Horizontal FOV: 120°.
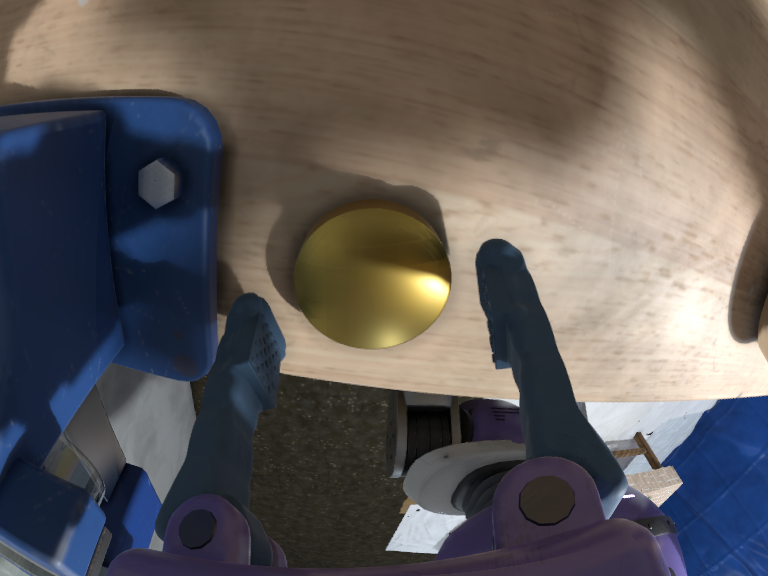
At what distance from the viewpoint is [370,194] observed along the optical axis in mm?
136

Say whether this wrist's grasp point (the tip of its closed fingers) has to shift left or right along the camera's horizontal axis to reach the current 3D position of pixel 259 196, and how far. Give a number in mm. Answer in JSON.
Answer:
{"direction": "left", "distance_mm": 44}

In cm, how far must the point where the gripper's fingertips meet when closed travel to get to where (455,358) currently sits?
6.3

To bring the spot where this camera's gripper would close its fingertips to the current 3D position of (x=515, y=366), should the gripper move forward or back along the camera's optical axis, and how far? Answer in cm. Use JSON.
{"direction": "back", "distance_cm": 4.5}

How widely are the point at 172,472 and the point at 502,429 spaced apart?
48.77 inches

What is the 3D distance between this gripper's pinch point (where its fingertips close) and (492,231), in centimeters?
5.7

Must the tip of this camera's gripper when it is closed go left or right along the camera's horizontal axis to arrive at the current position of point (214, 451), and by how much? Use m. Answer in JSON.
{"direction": "left", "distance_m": 0.037}

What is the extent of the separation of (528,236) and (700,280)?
132 millimetres

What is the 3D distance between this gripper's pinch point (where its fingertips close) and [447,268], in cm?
3.0

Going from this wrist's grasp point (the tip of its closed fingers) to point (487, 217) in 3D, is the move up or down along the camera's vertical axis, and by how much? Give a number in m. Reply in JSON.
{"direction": "up", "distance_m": 0.033}

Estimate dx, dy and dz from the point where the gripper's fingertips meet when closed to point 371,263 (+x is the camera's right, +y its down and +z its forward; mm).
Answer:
(-1, -14, -2)

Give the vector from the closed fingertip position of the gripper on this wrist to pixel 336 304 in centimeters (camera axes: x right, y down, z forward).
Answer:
(-1.5, 0.2, 0.6)

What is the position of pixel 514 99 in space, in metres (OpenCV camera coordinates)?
(0.049, -0.071, 0.120)

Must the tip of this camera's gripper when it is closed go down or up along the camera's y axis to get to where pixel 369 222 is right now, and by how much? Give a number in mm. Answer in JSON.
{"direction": "up", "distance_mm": 28}

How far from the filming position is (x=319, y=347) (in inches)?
6.62

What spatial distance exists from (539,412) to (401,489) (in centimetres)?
196.7

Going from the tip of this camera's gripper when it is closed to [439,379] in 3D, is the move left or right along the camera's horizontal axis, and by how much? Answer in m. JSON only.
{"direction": "right", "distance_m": 0.032}

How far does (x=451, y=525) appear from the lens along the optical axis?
2.009 metres

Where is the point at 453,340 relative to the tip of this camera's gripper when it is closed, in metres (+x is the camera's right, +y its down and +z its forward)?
(0.037, 0.020, 0.035)

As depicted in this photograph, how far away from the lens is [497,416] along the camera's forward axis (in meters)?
0.654
